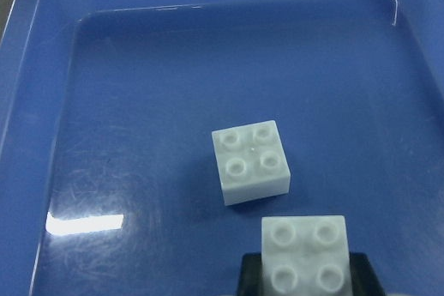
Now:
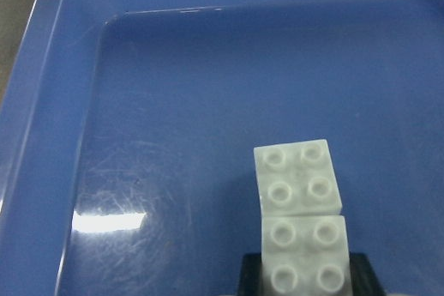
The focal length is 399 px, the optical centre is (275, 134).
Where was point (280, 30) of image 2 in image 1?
[241, 27]
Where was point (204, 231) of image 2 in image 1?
[169, 202]
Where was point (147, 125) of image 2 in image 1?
[119, 112]
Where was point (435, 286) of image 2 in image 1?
[368, 244]
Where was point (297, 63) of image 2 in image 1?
[255, 56]
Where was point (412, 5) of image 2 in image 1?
[361, 4]
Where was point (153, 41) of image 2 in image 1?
[124, 37]
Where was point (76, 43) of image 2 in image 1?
[53, 38]
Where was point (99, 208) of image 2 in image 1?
[75, 185]
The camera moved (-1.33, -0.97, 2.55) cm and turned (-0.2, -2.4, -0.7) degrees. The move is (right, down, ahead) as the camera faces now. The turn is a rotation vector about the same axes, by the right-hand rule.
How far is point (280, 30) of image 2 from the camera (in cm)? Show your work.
In image 1: (241, 27)
Lens distortion: small
Without the rotation = (241, 27) rotated by (0.2, 2.4, 0.7) degrees = (259, 25)
Shift in x = 259 - 280 = -21 px
Pixels from centre = 259 - 275 = -16 px
Depth = (focal length · move right - pixels from centre · move ahead) / shift = (399 · (-1.33) - (-16) · 2.55) / (-21) = (-530.67 - (-40.8)) / (-21) = -489.87 / (-21) = 23.3 cm
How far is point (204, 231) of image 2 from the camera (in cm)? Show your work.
In image 1: (169, 202)
Lens distortion: small
Without the rotation = (169, 202) rotated by (0.2, 2.4, 0.7) degrees = (186, 199)
Shift in y = 199 - 231 = -32 px
Pixels from centre = 199 - 134 = 65 px
Depth = (focal length · move down - pixels from centre · move ahead) / shift = (399 · (-0.97) - 65 · 2.55) / (-32) = (-387.03 - 165.75) / (-32) = -552.78 / (-32) = 17.3 cm
